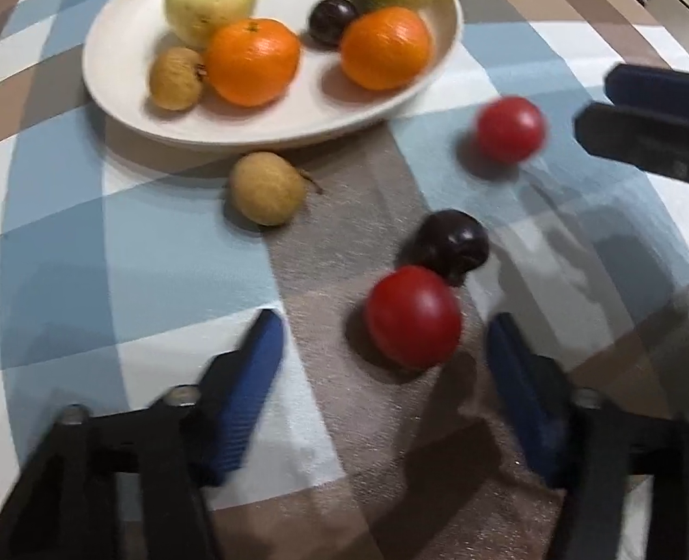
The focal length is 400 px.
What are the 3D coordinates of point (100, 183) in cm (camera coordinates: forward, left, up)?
(15.1, 11.0, 3.7)

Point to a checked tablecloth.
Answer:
[36,228]

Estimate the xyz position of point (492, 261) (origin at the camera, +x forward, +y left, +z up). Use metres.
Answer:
(0.147, -0.057, 0.006)

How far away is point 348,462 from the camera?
12.3 cm

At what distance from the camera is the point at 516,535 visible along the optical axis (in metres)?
0.113

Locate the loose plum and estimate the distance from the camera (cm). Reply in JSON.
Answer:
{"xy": [451, 247], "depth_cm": 12.6}

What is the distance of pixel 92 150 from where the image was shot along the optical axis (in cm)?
15.7

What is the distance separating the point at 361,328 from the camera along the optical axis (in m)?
0.137

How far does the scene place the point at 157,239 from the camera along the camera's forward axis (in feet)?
0.474

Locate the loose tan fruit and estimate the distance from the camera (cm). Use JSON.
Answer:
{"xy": [267, 188], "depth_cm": 12.8}

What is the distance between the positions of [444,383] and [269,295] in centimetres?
6.7

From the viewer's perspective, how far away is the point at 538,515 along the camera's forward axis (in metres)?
0.116

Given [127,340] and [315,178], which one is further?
[315,178]

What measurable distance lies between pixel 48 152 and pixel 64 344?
0.329 ft

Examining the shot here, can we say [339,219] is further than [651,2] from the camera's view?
No

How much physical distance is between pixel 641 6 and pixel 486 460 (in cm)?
42.3

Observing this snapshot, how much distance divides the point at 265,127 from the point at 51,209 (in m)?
0.109

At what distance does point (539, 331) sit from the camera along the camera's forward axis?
138mm

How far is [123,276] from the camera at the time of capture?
139mm

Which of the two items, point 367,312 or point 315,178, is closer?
point 367,312
